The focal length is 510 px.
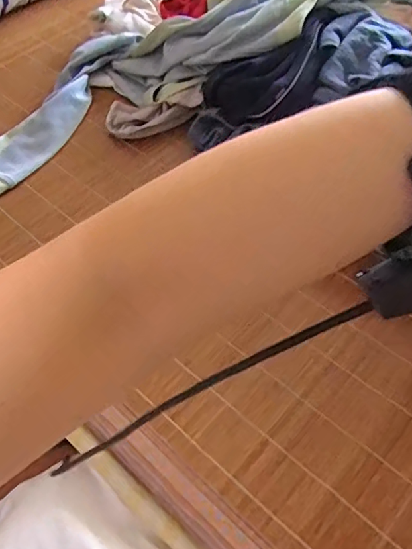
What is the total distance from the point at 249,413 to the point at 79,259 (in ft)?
1.147

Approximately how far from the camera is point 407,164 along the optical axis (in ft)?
0.615

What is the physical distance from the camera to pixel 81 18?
945mm

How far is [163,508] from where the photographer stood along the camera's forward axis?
18.00 inches

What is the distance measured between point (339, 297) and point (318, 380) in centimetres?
10.4

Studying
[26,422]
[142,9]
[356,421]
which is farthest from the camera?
[142,9]

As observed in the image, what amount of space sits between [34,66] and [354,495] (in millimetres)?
823

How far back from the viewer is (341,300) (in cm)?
57.7

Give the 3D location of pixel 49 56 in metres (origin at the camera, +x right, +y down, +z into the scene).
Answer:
(-0.293, -0.407, 0.892)

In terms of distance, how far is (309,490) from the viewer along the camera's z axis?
18.26 inches

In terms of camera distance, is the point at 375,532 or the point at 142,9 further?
the point at 142,9

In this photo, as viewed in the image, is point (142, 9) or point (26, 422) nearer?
point (26, 422)

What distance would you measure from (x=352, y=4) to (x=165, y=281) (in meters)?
0.652

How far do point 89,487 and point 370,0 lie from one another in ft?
2.315

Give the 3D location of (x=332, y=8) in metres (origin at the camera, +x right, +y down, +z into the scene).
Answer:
(0.175, -0.368, 0.678)

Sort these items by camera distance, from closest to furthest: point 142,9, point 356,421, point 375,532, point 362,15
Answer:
point 375,532 < point 356,421 < point 362,15 < point 142,9

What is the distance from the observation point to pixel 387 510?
1.501 feet

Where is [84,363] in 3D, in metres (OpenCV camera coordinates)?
(-0.044, 0.032, 0.185)

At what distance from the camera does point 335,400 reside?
511mm

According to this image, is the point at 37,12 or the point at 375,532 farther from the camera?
the point at 37,12

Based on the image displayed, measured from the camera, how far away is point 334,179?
0.627 feet

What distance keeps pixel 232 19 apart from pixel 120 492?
624 mm

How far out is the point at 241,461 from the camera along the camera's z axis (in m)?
0.477
